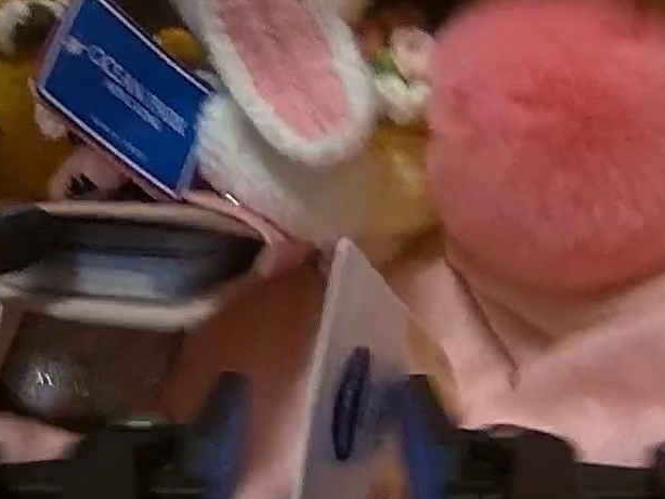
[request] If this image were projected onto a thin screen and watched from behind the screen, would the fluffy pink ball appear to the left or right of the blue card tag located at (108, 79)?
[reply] Left.
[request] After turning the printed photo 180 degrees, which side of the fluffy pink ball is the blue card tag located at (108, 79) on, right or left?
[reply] Right.
